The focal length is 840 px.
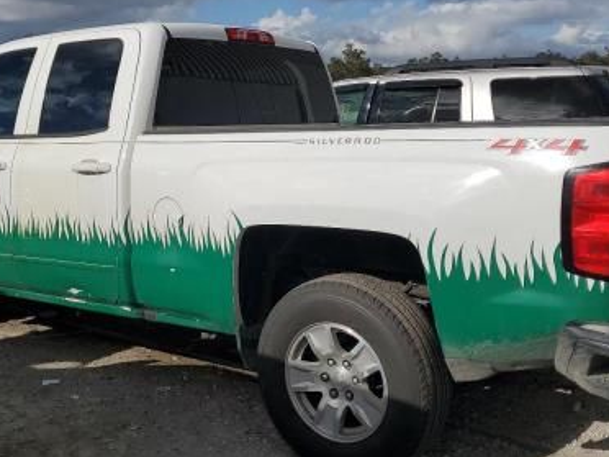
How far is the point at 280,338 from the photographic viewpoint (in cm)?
363

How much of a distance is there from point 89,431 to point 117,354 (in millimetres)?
1223

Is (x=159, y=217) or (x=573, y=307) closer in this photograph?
(x=573, y=307)

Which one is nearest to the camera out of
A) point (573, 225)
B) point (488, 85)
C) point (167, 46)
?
point (573, 225)

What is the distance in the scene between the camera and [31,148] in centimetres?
455

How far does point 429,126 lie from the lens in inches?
130

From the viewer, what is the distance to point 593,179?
2.86 metres

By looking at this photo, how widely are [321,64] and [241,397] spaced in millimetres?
2263

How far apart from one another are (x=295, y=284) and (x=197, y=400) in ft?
3.07

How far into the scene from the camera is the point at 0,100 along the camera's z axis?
4.90 meters

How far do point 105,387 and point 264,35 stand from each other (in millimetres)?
2275

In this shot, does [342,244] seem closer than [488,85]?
Yes

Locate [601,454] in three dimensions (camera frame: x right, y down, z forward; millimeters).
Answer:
(1381, 1051, 3894)

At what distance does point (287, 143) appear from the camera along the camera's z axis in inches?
143

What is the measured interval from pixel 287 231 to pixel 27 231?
5.50ft

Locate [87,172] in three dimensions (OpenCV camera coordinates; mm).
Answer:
(-1098, -281, 4228)

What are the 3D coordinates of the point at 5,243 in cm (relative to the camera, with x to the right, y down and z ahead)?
(-170, 8, 473)

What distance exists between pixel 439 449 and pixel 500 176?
151 centimetres

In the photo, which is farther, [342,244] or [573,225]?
[342,244]

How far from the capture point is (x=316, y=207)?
3473 mm

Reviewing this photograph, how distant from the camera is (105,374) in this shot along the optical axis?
492 centimetres

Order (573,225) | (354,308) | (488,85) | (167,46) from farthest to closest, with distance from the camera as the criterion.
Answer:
1. (488,85)
2. (167,46)
3. (354,308)
4. (573,225)

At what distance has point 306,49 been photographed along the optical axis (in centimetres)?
543
